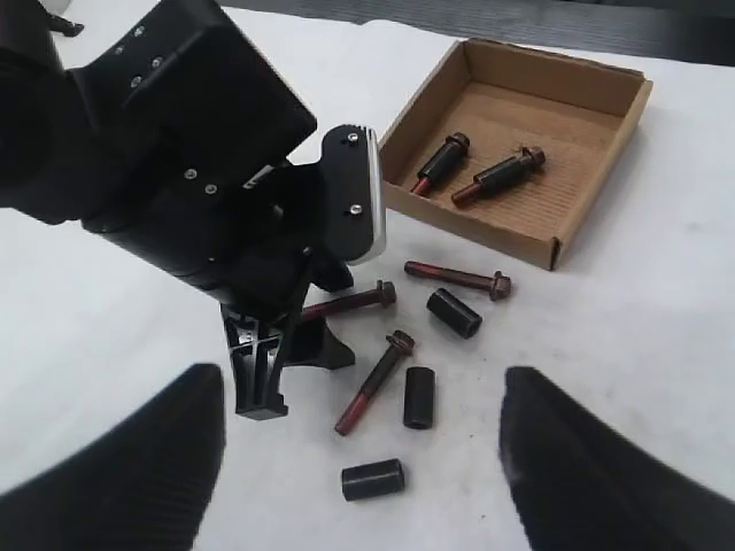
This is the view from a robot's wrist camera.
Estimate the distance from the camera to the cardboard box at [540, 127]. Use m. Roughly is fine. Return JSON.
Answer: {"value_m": 0.44}
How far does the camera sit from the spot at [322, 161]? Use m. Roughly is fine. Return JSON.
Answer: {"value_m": 0.27}
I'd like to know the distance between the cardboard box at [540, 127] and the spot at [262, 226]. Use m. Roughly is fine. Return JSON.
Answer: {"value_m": 0.27}
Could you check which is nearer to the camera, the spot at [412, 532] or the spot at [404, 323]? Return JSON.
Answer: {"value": "spot at [412, 532]"}
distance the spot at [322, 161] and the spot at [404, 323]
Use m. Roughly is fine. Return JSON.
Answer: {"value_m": 0.15}
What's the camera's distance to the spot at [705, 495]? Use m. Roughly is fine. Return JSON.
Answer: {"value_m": 0.07}
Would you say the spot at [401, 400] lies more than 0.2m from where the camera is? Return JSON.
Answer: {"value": true}
